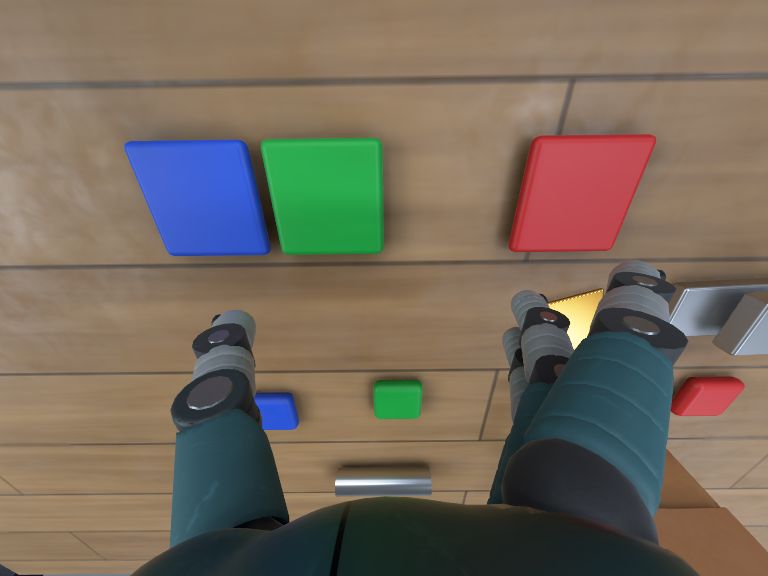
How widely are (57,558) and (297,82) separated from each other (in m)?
1.059

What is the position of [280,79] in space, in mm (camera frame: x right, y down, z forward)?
(-73, -147, 190)

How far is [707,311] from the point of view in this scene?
0.876ft

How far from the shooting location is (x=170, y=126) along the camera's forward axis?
204mm

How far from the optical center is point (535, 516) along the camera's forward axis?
1.31 inches

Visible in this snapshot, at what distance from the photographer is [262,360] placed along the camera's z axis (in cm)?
31.6

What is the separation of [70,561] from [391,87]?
1.100m

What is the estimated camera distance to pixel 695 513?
296mm

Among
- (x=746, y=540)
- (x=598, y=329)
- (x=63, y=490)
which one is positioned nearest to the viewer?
(x=598, y=329)

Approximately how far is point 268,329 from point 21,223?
0.744 ft

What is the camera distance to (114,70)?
188 mm

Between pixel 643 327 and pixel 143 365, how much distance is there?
438mm

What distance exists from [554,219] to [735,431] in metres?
0.471

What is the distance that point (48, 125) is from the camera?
0.667ft

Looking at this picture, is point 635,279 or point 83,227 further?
point 83,227

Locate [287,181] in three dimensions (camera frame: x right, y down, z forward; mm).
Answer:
(-74, -81, 206)

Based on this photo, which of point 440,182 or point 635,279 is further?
point 440,182

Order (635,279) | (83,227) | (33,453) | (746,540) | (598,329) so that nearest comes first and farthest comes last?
1. (598,329)
2. (635,279)
3. (83,227)
4. (746,540)
5. (33,453)

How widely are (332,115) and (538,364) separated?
8.27 inches

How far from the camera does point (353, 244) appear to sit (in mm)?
230

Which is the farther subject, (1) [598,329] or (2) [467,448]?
(2) [467,448]

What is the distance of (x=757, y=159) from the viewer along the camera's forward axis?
21.6 cm

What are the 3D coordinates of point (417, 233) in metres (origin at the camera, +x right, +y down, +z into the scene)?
(0.030, -0.049, 0.244)
